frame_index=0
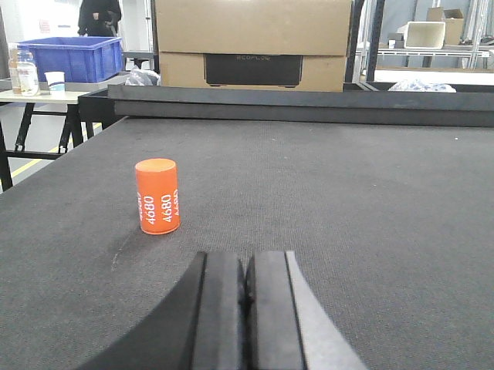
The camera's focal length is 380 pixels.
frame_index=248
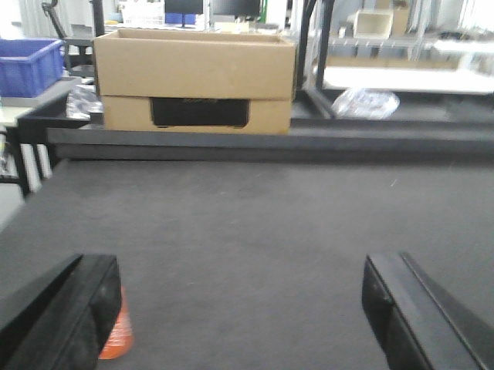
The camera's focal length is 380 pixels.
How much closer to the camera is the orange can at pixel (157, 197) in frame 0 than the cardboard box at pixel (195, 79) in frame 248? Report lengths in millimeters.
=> 468 mm
